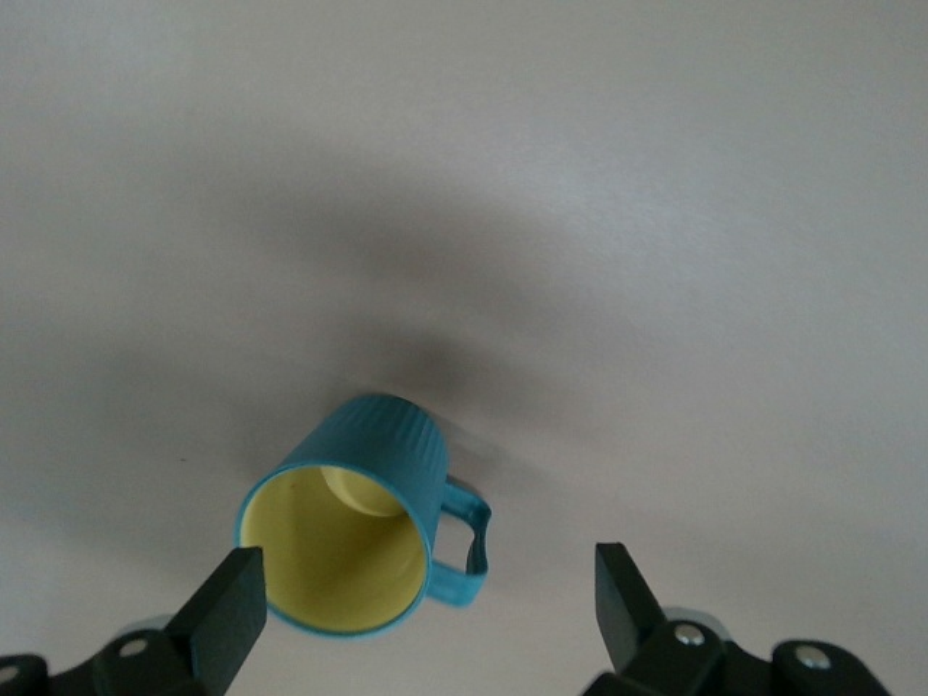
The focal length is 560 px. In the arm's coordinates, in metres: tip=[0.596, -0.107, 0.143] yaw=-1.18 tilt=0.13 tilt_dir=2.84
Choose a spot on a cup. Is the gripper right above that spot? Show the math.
Cup: at (342, 518)
Spot straight below the gripper: (467, 404)
Offset right in the picture ≈ -0.066 m
Offset up in the picture ≈ -0.060 m
Picture right, in the arm's axes = (cos(yaw), sin(yaw)) = (cos(-1.18), sin(-1.18)) = (0.381, -0.925)
Picture up, in the arm's axes = (-sin(yaw), cos(yaw)) = (0.925, 0.381)
Move = offset right × picture right + offset up × picture up = -0.066 × (0.381, -0.925) + (-0.060) × (0.925, 0.381) = (-0.081, 0.038) m
New position = tip + move = (0.596, -0.107) + (-0.081, 0.038) = (0.515, -0.069) m
Distance to move = √((-0.081)² + 0.038²) = 0.089 m
Lined up (within 0.02 m)? 0.089 ≥ 0.02, so no
